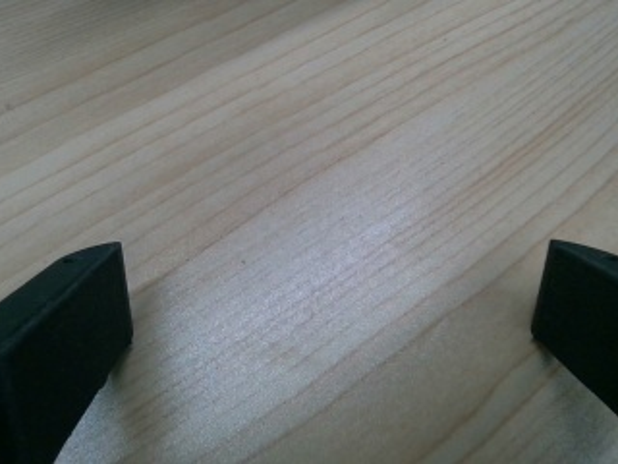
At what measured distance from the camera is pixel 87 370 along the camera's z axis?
0.065 metres

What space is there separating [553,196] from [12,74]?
154 millimetres

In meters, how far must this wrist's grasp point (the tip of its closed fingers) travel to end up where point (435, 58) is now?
0.070

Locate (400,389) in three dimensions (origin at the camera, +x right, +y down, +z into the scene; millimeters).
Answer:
(18, 31, 84)

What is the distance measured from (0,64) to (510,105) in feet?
0.494

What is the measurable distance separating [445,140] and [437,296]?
4.5 centimetres

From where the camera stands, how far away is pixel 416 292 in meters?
0.094

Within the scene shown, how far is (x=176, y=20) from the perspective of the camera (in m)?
0.132

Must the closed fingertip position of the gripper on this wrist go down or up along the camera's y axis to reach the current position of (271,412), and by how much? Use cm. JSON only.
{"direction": "down", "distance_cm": 2.8}

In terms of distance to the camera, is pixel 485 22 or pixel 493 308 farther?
pixel 485 22

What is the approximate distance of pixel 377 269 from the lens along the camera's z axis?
3.78 inches

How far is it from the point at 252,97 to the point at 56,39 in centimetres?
6.7

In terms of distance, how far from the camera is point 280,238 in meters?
0.099

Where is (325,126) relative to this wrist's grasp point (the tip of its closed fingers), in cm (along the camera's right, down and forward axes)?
(0.1, -3.6, 0.1)

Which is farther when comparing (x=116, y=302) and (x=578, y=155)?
(x=578, y=155)

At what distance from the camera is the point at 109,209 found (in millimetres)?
101

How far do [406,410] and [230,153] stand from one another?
7.3cm

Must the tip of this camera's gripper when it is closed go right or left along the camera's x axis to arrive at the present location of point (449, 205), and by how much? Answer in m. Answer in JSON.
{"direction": "right", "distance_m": 0.031}

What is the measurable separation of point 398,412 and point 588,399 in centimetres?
3.4

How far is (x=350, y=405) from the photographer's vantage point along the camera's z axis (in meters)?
0.083

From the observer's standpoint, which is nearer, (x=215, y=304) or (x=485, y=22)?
(x=215, y=304)

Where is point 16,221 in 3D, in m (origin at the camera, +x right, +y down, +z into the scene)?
(-0.072, -0.003, 0.098)

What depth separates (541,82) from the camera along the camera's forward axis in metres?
0.125

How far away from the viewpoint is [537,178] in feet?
0.358

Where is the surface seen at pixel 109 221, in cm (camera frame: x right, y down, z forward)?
(-4.9, -0.3, 9.9)
